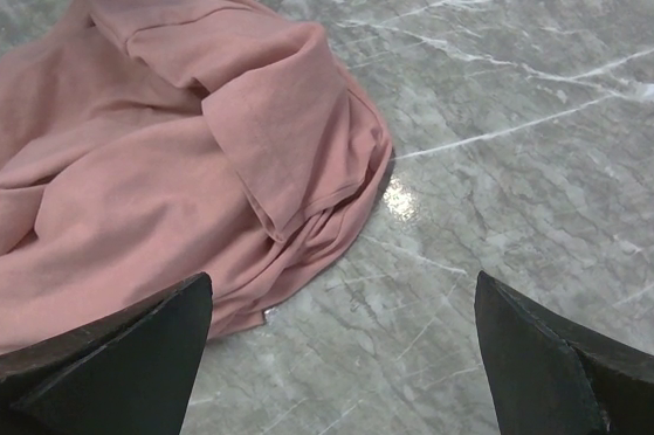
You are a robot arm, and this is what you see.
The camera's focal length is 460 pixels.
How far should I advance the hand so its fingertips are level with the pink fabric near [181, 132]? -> 125 mm
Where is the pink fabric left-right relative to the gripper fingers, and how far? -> 94 mm left
